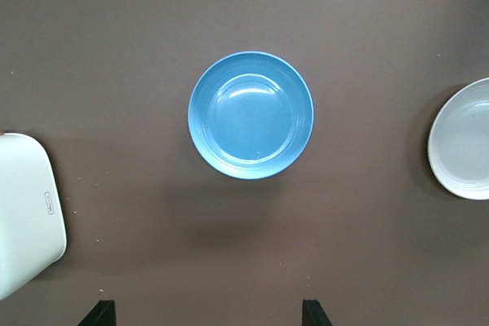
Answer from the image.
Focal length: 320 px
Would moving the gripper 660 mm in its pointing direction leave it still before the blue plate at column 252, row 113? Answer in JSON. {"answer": false}
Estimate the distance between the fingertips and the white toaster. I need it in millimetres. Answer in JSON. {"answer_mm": 400}
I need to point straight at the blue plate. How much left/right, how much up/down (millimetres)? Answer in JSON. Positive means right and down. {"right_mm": 46, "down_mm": -150}
